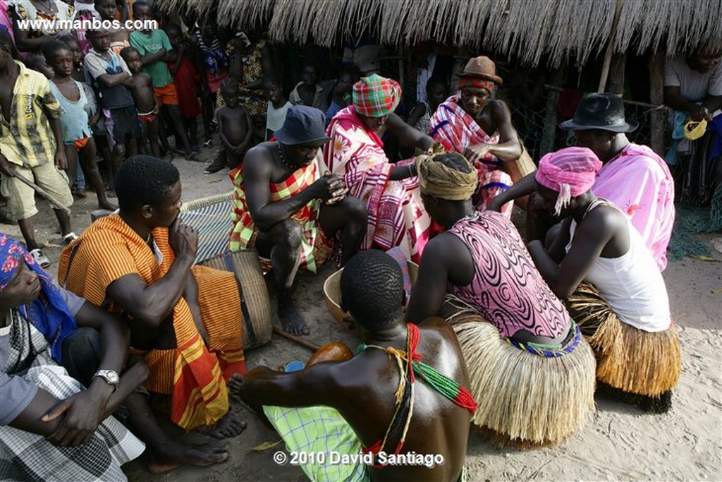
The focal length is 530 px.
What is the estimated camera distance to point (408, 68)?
6281mm

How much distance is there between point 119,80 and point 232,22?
1.59 m

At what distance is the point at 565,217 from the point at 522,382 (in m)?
1.03

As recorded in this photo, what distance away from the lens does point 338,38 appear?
21.4ft

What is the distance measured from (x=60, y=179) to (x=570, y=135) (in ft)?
16.3

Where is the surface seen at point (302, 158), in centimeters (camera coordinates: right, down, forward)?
(-37, -52, 339)

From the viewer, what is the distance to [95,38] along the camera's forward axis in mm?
5637

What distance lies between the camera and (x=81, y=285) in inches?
95.7

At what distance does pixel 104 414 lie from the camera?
2.12 meters

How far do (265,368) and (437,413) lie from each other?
79cm

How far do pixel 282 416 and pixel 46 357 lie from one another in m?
1.00

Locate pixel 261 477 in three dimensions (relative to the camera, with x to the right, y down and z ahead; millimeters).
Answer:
(-474, 1130, 2549)

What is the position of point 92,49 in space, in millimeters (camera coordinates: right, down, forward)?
(-3063, -2183, 6066)

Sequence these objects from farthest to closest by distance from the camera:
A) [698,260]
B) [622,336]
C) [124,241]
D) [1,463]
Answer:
[698,260] → [622,336] → [124,241] → [1,463]

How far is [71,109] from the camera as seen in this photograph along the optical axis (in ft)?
16.7

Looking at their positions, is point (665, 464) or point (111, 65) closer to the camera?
point (665, 464)

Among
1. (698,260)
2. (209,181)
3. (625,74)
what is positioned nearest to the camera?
(698,260)

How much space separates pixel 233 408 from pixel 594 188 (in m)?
2.60

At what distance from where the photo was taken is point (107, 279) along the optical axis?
90.5 inches

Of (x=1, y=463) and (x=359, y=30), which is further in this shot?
(x=359, y=30)

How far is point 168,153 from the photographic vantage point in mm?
7172

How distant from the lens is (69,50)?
5.10 meters
